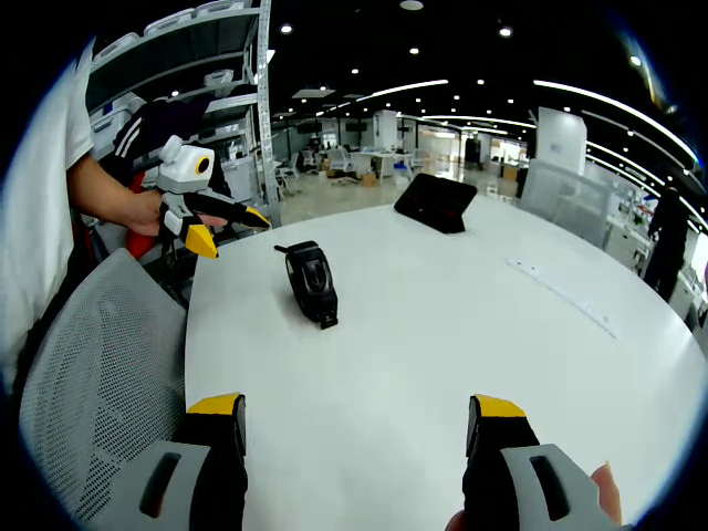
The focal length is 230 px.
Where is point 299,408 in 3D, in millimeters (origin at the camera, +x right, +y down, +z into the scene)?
(-54, 119, 191)

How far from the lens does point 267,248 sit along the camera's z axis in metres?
0.487

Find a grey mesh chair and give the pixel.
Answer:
(101,366)

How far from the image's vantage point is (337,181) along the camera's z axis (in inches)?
167.84

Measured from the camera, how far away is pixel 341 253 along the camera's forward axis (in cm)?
44.0

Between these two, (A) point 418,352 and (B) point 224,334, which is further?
(B) point 224,334

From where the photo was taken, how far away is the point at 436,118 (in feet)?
14.972

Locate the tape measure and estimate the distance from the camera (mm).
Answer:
(311,280), 273 mm

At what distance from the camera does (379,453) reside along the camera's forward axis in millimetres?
155

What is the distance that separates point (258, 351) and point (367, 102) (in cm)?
613.1

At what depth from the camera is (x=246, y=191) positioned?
1.113m

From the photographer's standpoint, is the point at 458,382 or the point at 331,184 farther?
the point at 331,184

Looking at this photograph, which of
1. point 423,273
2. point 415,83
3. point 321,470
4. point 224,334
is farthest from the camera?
point 415,83

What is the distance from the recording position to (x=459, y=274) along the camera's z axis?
1.204 feet

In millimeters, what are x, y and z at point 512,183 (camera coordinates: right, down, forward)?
(3401, -2149, 3966)

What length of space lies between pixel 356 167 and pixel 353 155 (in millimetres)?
331

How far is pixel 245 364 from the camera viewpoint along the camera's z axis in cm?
23.3

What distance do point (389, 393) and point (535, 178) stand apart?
3.934 feet

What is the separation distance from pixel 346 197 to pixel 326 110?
10.273 feet
